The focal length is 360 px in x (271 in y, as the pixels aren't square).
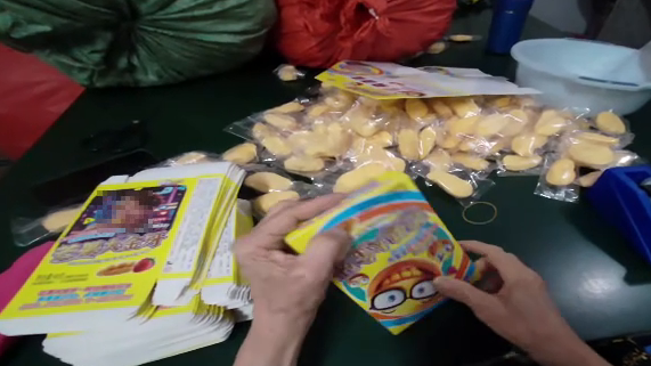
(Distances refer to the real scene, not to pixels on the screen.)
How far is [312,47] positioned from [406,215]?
2.098 ft

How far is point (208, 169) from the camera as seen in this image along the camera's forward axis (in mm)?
429

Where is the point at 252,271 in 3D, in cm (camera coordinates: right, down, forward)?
(-4.5, 7.4, 23.2)

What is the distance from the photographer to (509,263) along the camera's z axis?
10.54 inches

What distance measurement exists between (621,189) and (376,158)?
0.310m

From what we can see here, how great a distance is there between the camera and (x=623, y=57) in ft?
2.091

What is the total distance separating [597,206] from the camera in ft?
1.352

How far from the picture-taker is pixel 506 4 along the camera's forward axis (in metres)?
0.814

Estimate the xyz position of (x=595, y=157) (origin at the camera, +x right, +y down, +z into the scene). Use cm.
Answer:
(37.0, -4.8, 44.5)

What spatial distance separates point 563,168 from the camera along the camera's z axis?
1.535ft

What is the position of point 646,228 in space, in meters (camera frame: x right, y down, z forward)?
(0.350, 0.064, 0.334)

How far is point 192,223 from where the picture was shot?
355 millimetres

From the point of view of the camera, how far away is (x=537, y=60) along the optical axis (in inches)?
24.20

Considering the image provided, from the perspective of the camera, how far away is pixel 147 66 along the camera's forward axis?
765 millimetres
